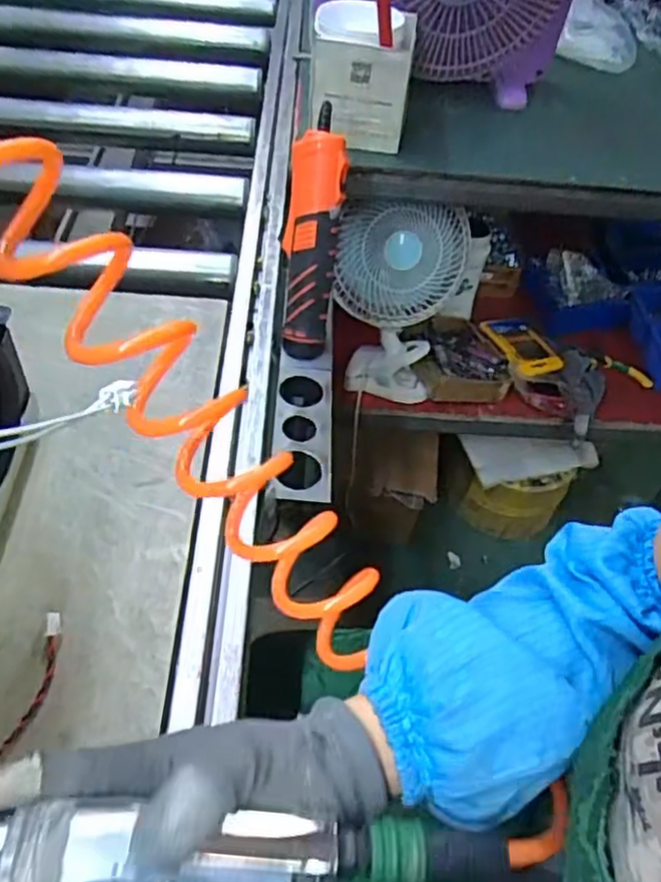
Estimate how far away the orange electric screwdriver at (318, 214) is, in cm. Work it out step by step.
Opposite edges: (326, 100), (297, 359)
Physical size parallel to the image plane ≈ 23.4 cm
Apparent size = √((326 - 297)² + (359 - 100)²) = 261 px
Focal length ≈ 690 px
Distance from the camera = focal length × physical size / apparent size = 690 × 23.4 / 261 = 61.9 cm
